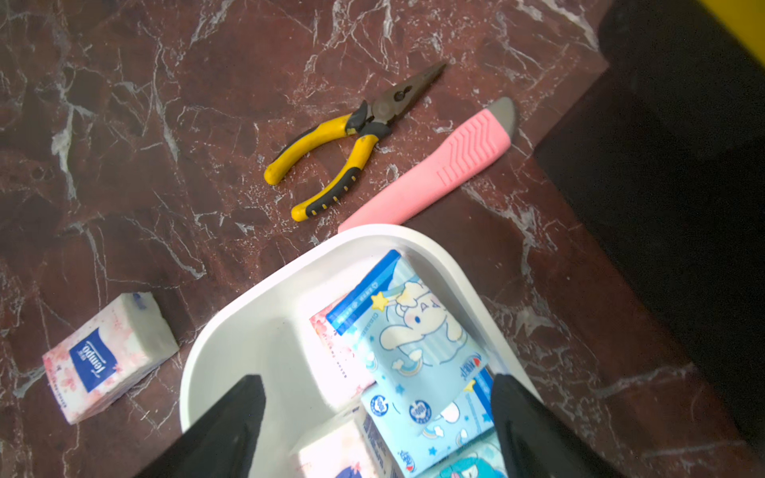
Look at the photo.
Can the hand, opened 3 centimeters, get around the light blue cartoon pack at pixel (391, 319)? no
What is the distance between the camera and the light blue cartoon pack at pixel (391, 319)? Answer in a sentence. The light blue cartoon pack at pixel (391, 319) has a depth from the camera of 5 inches.
